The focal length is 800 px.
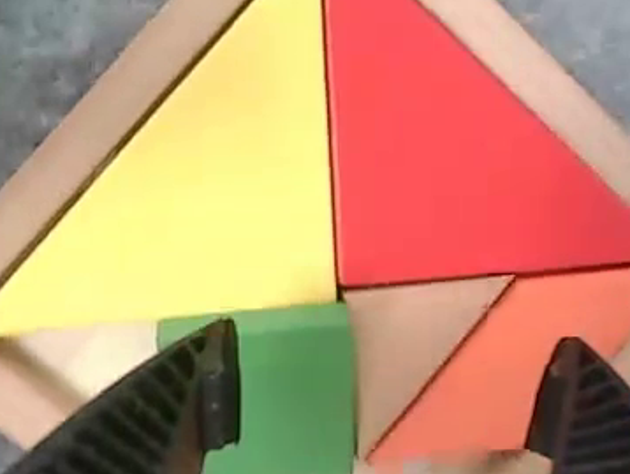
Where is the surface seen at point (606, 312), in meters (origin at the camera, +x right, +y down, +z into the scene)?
(0.061, 0.016, 0.170)

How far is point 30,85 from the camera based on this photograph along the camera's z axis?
0.153 metres

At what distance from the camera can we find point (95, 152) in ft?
0.485

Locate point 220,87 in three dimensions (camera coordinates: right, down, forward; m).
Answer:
(-0.018, -0.028, 0.149)

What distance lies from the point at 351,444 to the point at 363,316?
0.026 metres

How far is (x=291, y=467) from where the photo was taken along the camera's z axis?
16.1 centimetres

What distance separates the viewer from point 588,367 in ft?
0.373

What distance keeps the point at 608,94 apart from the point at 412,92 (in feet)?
0.153

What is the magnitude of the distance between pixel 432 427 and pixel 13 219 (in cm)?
9.3

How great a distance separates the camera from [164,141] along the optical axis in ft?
0.488

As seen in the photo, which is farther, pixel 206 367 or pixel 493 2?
pixel 493 2

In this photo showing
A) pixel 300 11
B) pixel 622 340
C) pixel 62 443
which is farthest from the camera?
pixel 622 340

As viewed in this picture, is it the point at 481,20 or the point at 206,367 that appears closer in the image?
the point at 206,367

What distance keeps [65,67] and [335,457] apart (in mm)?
94

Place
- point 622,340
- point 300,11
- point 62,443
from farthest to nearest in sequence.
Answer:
point 622,340 > point 300,11 > point 62,443

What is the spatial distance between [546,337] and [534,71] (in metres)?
0.055

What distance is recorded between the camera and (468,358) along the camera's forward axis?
0.167 metres

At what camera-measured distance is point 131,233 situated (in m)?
0.150

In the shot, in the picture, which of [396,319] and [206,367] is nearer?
[206,367]

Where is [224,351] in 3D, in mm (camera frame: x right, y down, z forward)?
(-13, 17, 118)

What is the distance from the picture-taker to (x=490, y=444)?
0.170 meters

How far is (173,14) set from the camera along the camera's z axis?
0.146m

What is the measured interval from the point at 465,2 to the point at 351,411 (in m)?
0.083
